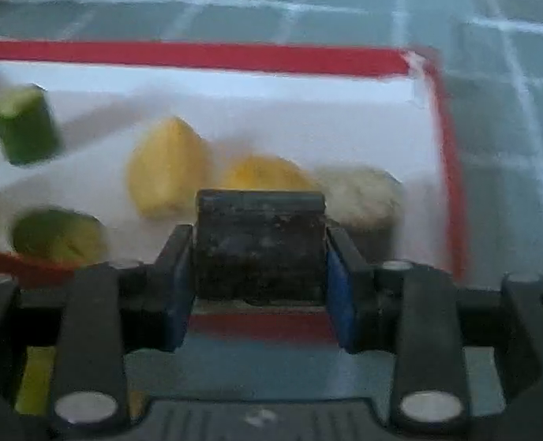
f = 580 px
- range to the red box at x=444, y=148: 256 mm
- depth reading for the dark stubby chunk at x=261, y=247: 135 mm
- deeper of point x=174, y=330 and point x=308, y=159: Point x=308, y=159
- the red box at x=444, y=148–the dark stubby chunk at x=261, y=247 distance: 150 mm
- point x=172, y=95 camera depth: 362 mm
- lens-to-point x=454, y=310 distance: 85 mm
